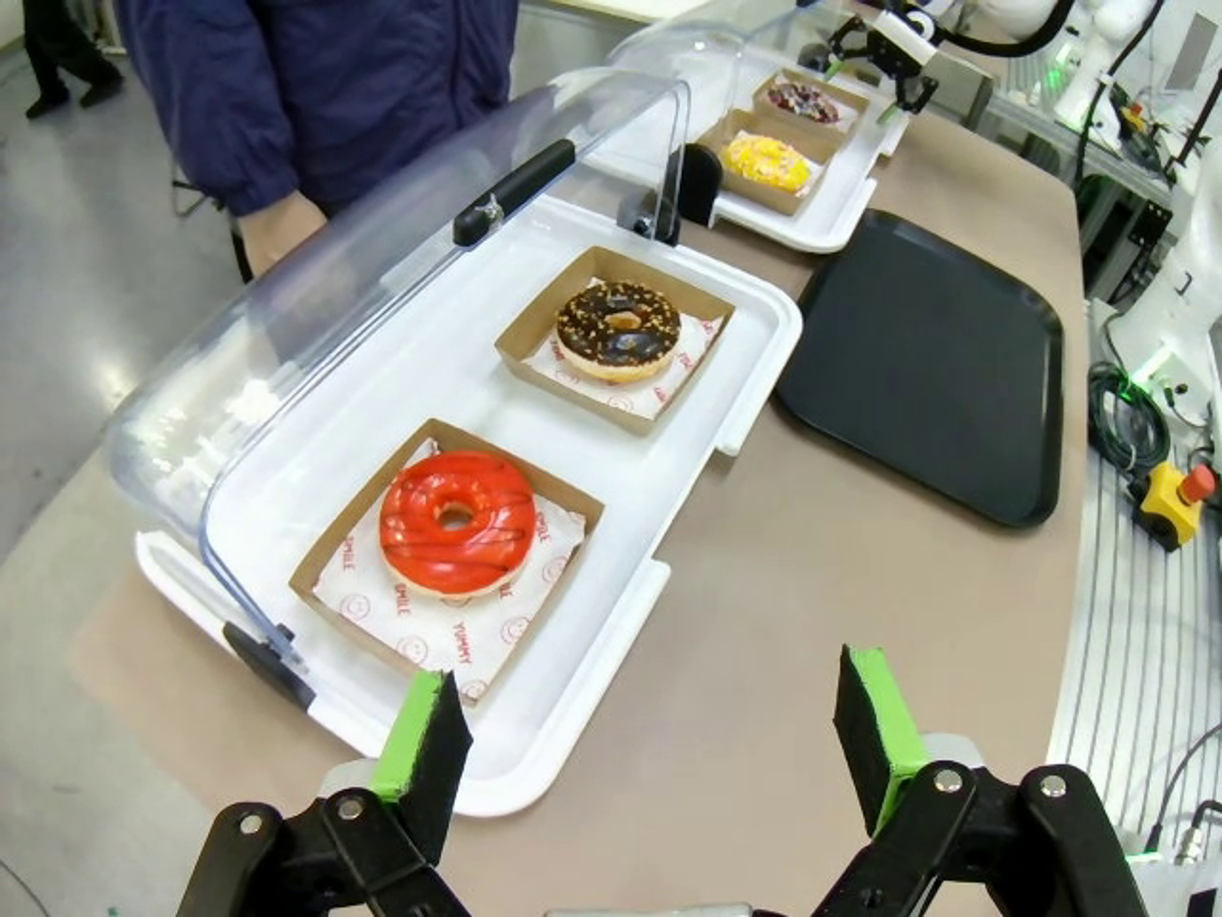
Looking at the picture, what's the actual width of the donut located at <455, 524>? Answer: I'd say 0.089 m.
